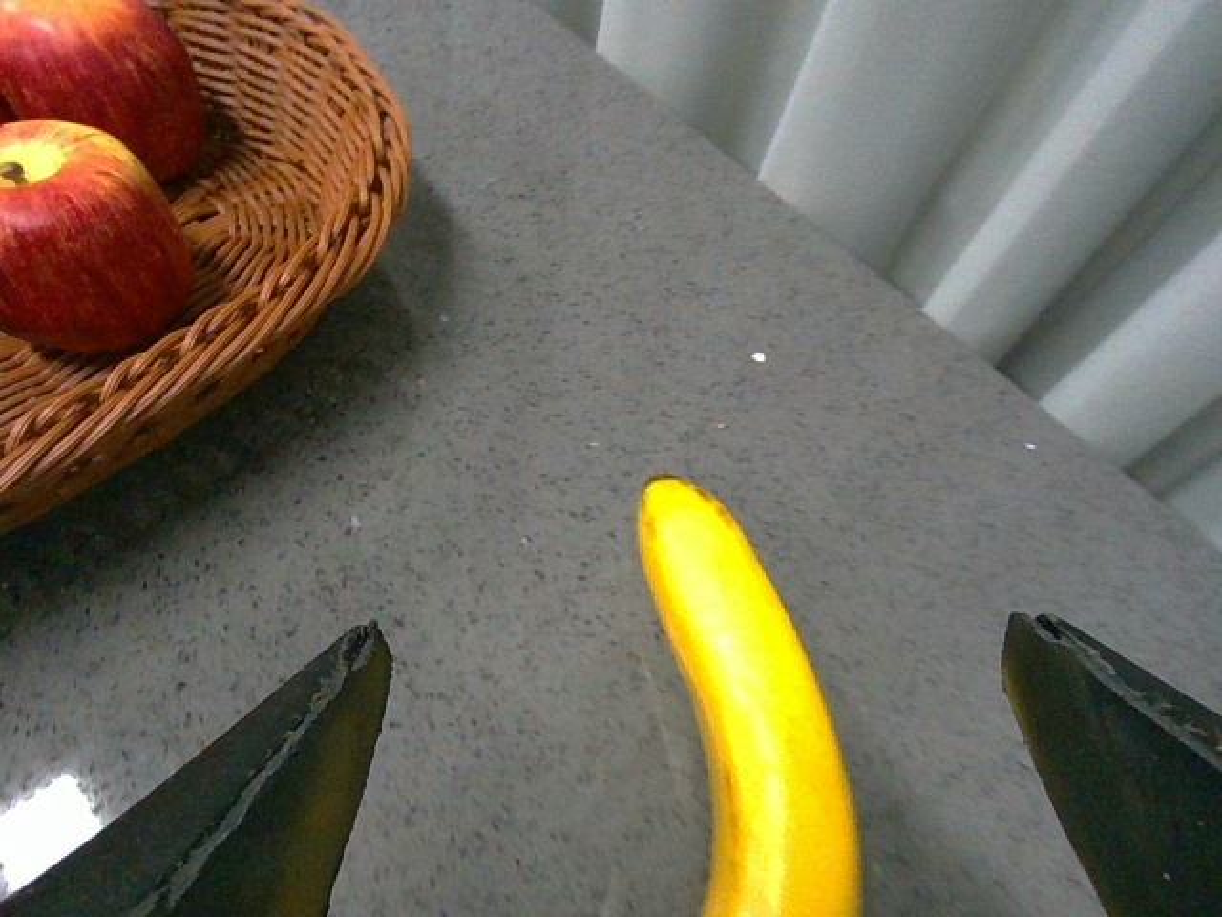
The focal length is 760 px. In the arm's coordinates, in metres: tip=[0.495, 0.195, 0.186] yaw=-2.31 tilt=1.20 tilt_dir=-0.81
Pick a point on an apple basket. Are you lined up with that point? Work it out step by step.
Apple basket: pixel (294, 191)
Spot straight below the gripper: (540, 867)
Error right in the image ≈ -0.127 m
Error up in the image ≈ 0.251 m
Image right, in the arm's axes = (cos(yaw), sin(yaw)) = (cos(-2.31), sin(-2.31)) = (-0.674, -0.739)
Image up, in the arm's axes = (-sin(yaw), cos(yaw)) = (0.739, -0.674)
Move = error right · image right + error up · image up = -0.127 · (-0.674, -0.739) + 0.251 · (0.739, -0.674) = (0.271, -0.075) m
Target = tip + move = (0.495, 0.195) + (0.271, -0.075) = (0.766, 0.120) m
Length of the move = √(0.271² + (-0.075)²) = 0.281 m
Lined up (within 0.02 m)? 0.281 ≥ 0.02, so no
